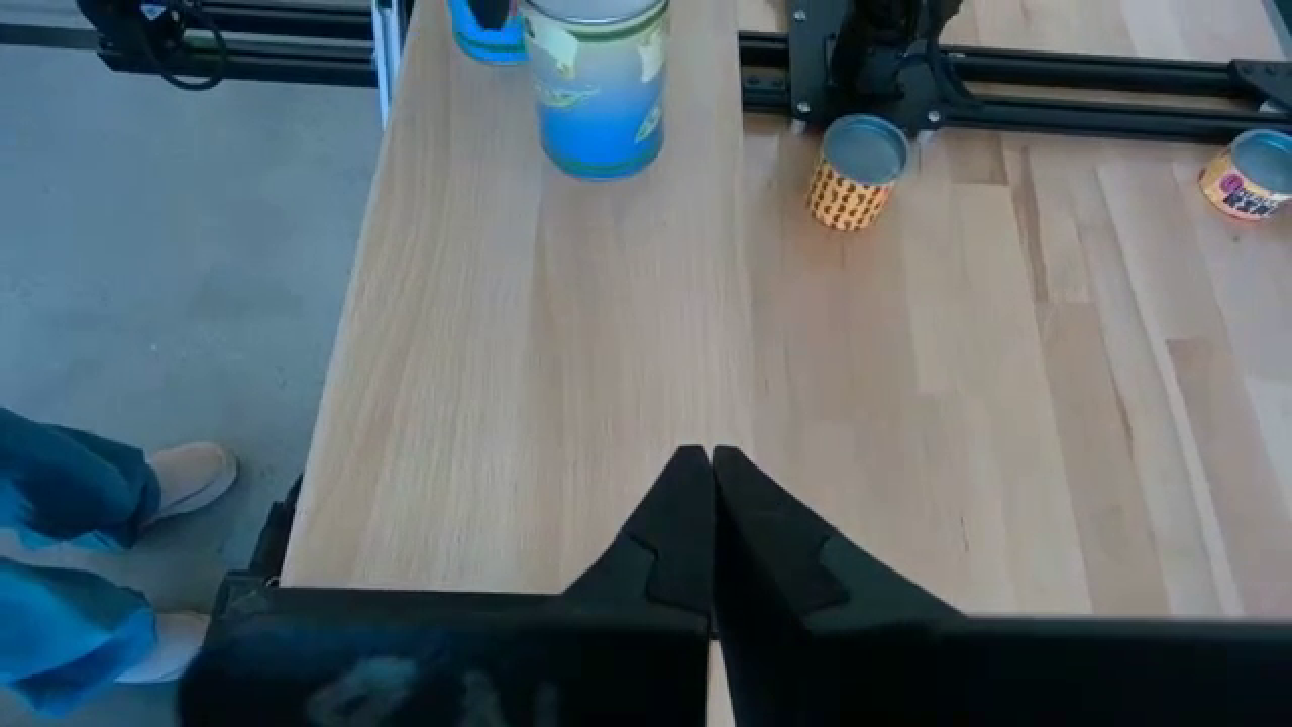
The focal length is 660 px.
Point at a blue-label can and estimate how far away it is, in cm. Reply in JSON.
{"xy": [594, 57], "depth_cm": 27.7}
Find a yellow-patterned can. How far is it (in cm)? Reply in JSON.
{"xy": [1244, 180], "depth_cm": 50.5}
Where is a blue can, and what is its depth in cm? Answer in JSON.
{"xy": [495, 47], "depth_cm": 36.4}
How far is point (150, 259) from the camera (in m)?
1.40
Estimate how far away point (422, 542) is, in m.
0.27
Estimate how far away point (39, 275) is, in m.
1.37
